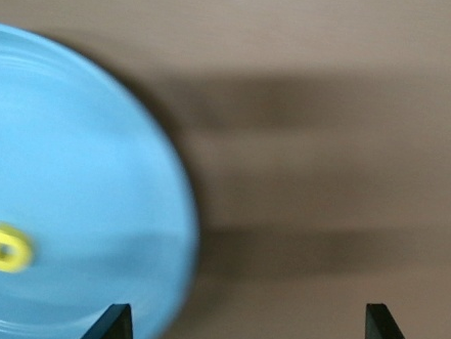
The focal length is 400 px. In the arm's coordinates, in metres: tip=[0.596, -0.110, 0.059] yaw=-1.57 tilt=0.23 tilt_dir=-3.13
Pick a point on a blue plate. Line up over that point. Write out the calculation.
Blue plate: pixel (57, 157)
Going straight down, the gripper lands at: (256, 235)
Error right in the picture ~ -0.102 m
Error up in the picture ~ 0.050 m
Picture right, in the arm's axes = (cos(yaw), sin(yaw)) = (cos(-1.57), sin(-1.57)) = (0.001, -1.000)
Picture up, in the arm's axes = (-sin(yaw), cos(yaw)) = (1.000, 0.001)
Move = error right * picture right + error up * picture up = -0.102 * (0.001, -1.000) + 0.050 * (1.000, 0.001) = (0.050, 0.102) m
Goal = tip + move = (0.596, -0.110) + (0.050, 0.102) = (0.646, -0.008) m
Distance to move = sqrt(0.050**2 + 0.102**2) = 0.114 m
Lined up before moving (within 0.02 m)? 0.114 >= 0.02, so no
